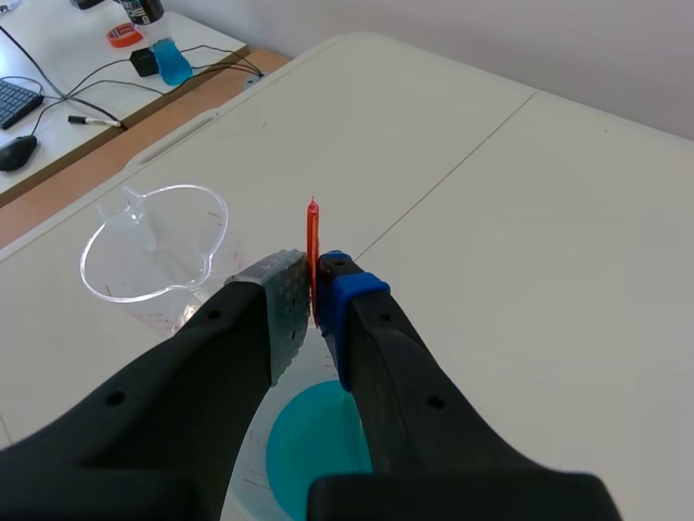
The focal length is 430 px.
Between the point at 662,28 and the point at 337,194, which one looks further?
the point at 662,28

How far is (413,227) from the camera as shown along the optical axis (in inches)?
13.81

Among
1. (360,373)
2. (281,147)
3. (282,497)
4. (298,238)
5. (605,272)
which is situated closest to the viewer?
(360,373)

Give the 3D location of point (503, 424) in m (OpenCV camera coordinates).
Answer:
(0.092, 0.102, 0.258)

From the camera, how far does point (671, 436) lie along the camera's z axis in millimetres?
246

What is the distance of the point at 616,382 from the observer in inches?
10.45

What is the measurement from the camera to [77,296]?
355 millimetres

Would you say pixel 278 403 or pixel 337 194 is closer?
pixel 278 403

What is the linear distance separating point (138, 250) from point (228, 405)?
0.249m

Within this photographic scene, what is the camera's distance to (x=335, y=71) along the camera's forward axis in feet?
1.626

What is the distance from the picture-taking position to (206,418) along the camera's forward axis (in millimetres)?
79

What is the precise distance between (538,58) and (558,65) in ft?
0.096

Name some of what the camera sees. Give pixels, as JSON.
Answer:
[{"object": "orange handle", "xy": [312, 230]}]

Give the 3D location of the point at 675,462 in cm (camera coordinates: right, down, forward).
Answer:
(18.4, 11.7, 23.9)

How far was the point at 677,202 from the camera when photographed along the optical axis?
334 mm

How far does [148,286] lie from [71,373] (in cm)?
8.8

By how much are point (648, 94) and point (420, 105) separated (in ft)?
0.929

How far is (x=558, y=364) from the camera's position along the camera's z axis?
10.85 inches
